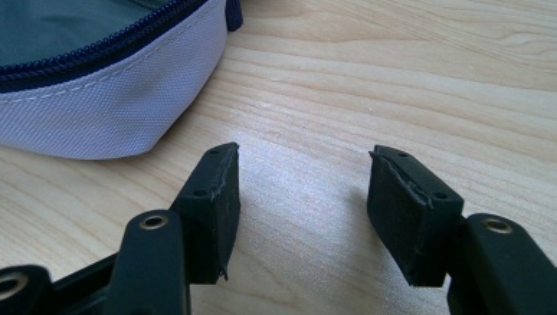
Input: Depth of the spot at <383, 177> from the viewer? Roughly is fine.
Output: 8 cm
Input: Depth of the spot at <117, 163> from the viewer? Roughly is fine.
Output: 12 cm
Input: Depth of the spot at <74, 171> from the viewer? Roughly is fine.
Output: 12 cm
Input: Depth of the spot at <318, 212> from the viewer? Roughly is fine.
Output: 11 cm
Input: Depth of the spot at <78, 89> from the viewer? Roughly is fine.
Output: 8 cm
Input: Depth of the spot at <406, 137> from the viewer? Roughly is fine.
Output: 12 cm
